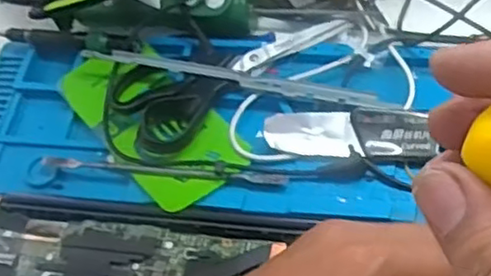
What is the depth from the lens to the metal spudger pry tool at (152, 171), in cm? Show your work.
Edge pixels: (39, 162), (288, 178)
True size across the line of sight ~ 16.2 cm
Size in the image = sqrt((288 - 39)**2 + (178 - 162)**2) = 250 px
Focal length ~ 650 px
Distance = focal length * true size / size in the image = 650 * 16.2 / 250 = 42.1 cm
